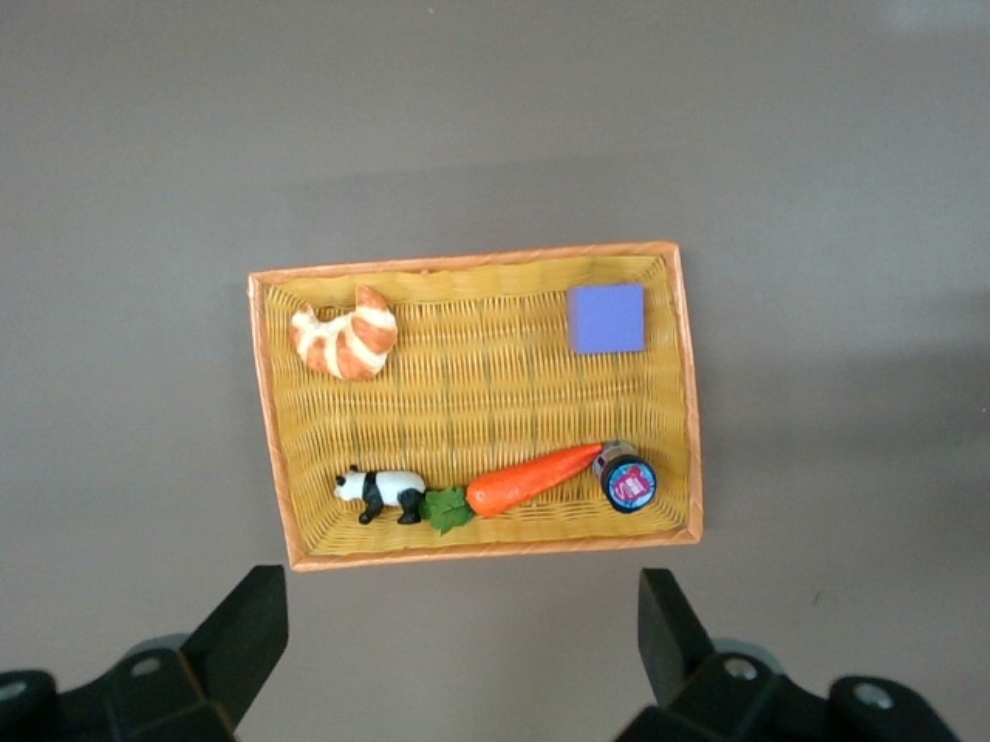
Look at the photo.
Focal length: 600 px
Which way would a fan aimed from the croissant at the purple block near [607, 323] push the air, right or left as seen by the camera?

right

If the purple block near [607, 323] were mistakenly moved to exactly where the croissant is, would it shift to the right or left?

left

